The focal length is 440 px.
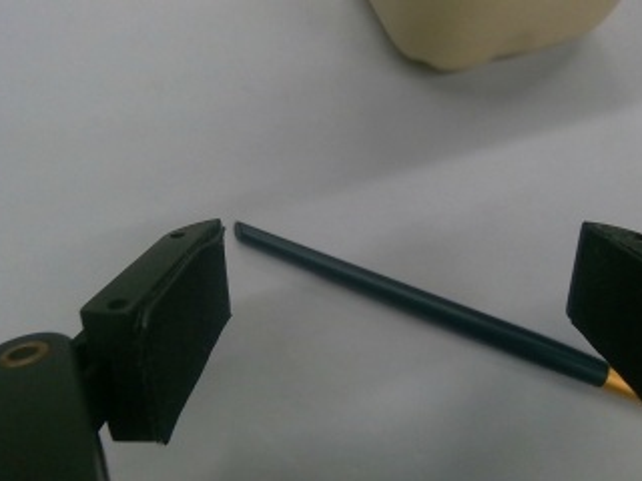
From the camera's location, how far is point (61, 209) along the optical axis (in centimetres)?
14.2

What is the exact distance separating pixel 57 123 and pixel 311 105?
0.281 ft

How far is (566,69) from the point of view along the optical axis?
0.497ft

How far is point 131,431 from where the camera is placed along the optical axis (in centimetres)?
7.1

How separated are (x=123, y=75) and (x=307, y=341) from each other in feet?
0.376

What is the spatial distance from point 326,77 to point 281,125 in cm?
2.5

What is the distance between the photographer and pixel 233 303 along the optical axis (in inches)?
5.06

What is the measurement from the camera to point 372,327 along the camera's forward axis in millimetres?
124

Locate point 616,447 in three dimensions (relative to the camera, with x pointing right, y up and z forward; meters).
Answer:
(0.079, -0.055, 0.109)

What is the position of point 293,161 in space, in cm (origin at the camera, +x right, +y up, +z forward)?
(-0.9, 2.6, 14.3)

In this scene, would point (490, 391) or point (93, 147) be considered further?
point (93, 147)

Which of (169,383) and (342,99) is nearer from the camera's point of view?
(169,383)

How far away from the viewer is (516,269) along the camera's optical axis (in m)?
0.127

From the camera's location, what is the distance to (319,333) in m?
0.124

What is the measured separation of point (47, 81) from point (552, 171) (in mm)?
176

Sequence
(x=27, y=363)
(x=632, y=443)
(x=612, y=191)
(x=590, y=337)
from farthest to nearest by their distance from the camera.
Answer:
(x=612, y=191) → (x=632, y=443) → (x=590, y=337) → (x=27, y=363)

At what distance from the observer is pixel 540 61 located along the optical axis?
15.3 cm

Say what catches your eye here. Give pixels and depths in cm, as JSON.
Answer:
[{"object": "dark green pencil", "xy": [412, 301], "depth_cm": 12.2}]
